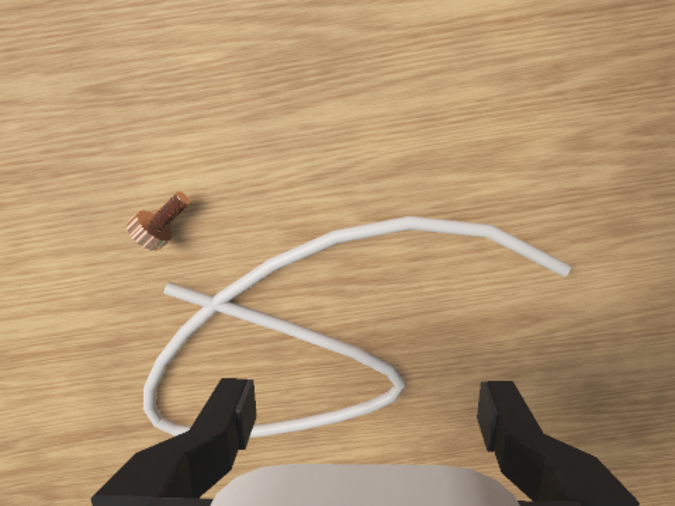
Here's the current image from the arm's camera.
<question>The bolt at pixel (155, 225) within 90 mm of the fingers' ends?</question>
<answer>no</answer>
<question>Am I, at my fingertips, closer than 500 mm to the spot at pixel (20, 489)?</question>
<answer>yes</answer>
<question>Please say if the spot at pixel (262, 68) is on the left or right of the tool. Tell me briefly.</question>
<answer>Hmm, left.</answer>
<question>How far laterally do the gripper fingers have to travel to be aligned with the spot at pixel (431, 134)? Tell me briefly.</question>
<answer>Something like 29 mm to the right.</answer>
